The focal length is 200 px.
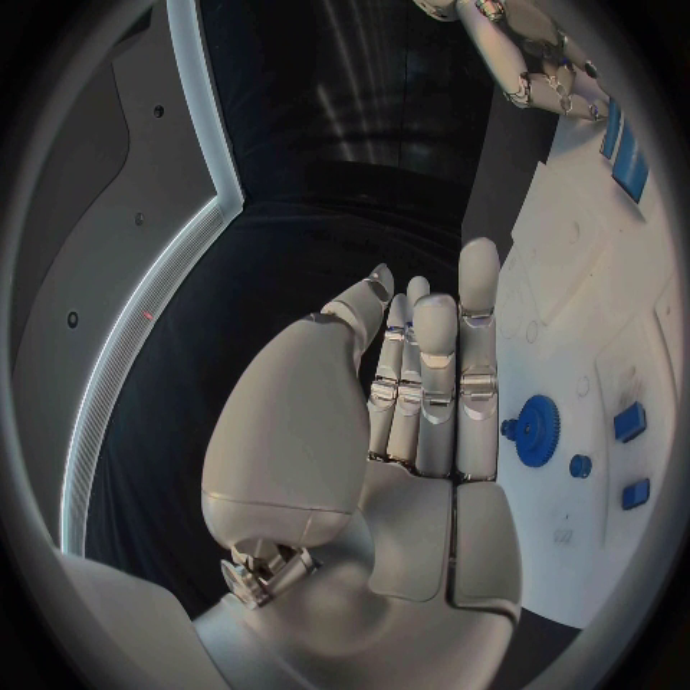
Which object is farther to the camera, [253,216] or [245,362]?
[253,216]

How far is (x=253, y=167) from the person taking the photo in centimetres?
106.1

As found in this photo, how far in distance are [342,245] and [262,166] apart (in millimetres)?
801

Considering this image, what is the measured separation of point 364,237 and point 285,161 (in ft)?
2.254

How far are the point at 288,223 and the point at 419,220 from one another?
796mm

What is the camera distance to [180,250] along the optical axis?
3.080 ft

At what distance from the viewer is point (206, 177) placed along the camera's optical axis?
3.052ft

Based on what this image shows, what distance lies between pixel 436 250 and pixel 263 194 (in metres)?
1.247

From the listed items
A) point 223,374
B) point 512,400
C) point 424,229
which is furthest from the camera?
point 424,229

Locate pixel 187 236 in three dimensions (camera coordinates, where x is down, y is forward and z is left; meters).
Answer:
(-0.585, 0.958, 1.061)

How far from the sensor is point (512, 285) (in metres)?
0.252

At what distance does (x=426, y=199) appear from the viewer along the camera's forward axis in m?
0.941

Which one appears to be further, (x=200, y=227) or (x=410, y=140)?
(x=200, y=227)

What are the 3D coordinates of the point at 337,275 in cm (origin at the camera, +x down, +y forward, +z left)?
(-26.5, 88.0, 5.0)

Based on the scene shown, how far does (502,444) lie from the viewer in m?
0.221

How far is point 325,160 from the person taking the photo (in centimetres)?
95.0

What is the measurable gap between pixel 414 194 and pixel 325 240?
553 mm

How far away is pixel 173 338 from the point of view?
804mm

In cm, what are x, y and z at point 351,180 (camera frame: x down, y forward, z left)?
(-79.2, 100.5, -2.1)

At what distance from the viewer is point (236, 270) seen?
96.1 cm

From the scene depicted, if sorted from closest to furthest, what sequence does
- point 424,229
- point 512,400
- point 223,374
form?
point 512,400 < point 223,374 < point 424,229

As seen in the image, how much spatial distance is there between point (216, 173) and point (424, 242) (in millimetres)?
1424

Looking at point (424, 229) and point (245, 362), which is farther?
point (424, 229)
